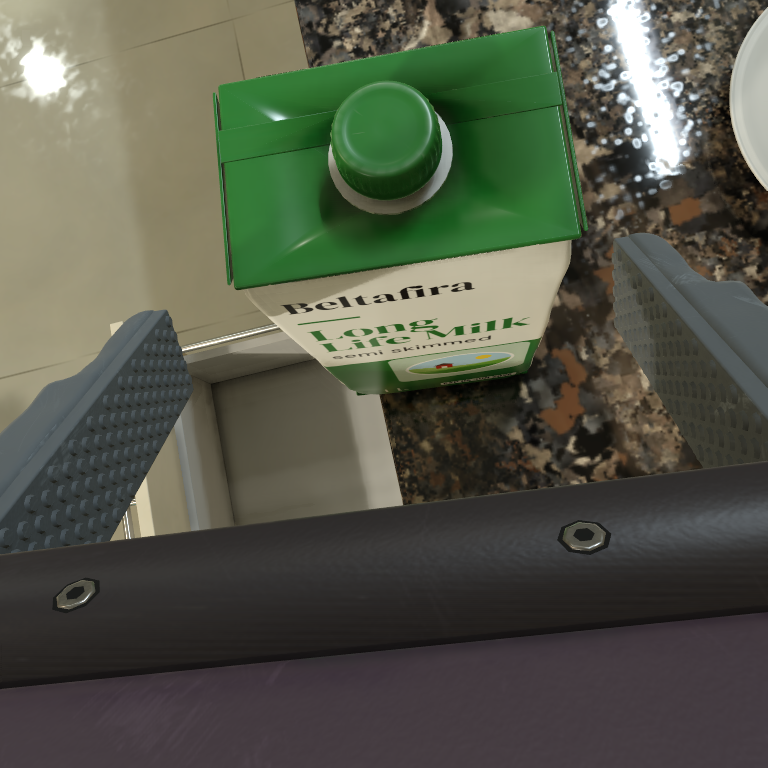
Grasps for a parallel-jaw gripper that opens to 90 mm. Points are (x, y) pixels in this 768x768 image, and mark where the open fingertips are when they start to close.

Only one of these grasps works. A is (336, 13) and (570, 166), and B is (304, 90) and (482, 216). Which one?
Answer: B

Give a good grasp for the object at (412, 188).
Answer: [[294, 181], [485, 126]]

